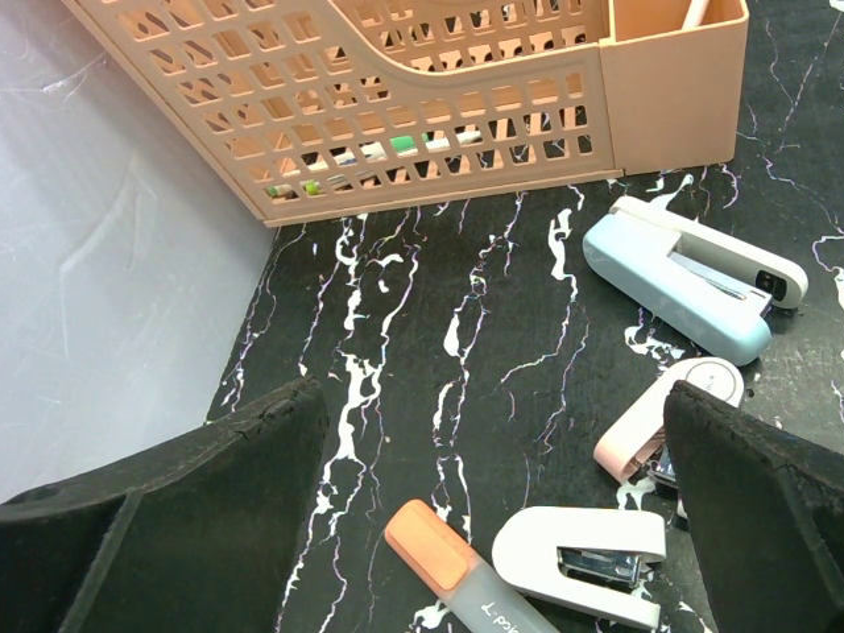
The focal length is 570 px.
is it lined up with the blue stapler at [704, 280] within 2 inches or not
no
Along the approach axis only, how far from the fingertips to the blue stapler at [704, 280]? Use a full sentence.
Counting only the direction the gripper points, the blue stapler at [704, 280] is ahead of the jaw tips by 4.1 inches.
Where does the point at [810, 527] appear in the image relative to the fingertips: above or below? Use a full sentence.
The point at [810, 527] appears below the fingertips in the image.
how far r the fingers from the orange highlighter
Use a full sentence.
Right now, the orange highlighter is 4.8 inches from the gripper tips.
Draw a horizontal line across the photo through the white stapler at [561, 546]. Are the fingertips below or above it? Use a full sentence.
The fingertips appear above the white stapler at [561, 546] in the photo.
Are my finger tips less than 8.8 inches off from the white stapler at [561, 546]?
yes
